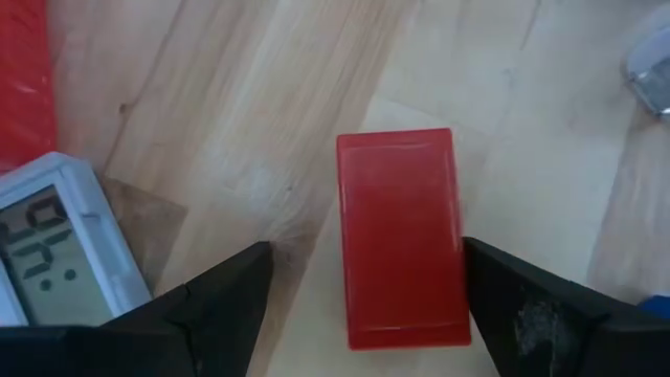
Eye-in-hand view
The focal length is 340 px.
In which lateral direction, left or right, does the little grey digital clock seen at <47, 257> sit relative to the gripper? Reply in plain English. Left, that's it.
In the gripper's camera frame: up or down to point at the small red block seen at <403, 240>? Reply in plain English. Up.
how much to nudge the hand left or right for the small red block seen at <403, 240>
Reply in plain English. It's 8 millimetres to the right.
